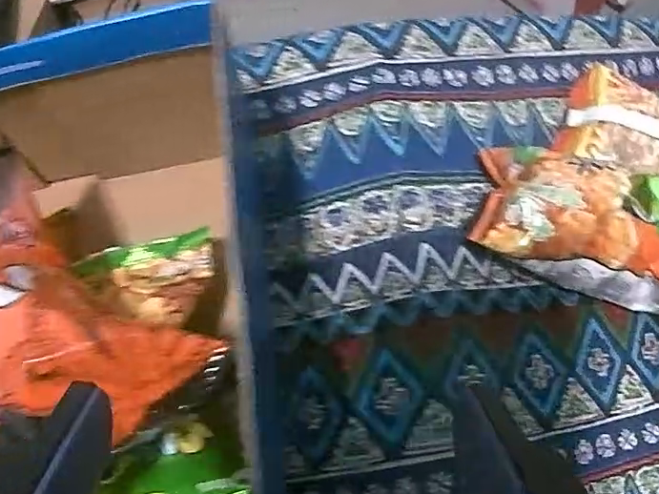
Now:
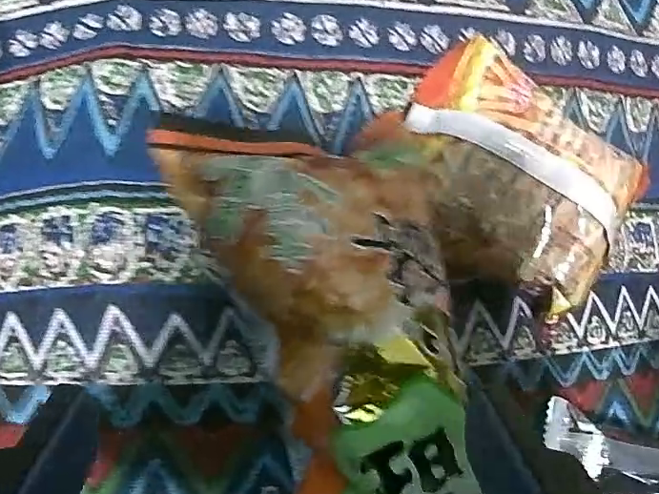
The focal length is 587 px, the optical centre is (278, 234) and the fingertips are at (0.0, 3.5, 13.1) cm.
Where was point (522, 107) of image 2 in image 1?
[633, 96]
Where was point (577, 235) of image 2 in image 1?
out of view
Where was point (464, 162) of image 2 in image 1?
[609, 135]
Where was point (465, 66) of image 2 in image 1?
[594, 82]
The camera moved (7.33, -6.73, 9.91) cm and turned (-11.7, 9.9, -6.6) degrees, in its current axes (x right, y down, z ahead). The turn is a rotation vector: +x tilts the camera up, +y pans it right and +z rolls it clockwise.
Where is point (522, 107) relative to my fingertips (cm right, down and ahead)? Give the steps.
Match in image 1: (633, 96)
Lens distortion: too large to triangulate
Depth ≈ 17.7 cm
Right of the camera ≈ 8.0 cm
Down from the camera ≈ -4.2 cm
Offset = (right, down, depth) − fingertips = (8.0, -4.2, 17.7) − (0.0, 3.5, 13.1) = (8.0, -7.7, 4.6) cm
Is that point where the fingertips would close? no
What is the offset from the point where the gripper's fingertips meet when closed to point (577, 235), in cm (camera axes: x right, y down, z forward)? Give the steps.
Match in image 1: out of view, so can't triangulate
Depth ≈ 17.3 cm
Right of the camera ≈ 9.7 cm
Down from the camera ≈ 0.0 cm
Offset = (right, down, depth) − fingertips = (9.7, 0.0, 17.3) − (0.0, 3.5, 13.1) = (9.7, -3.5, 4.2) cm
Is that point where the fingertips would close? no
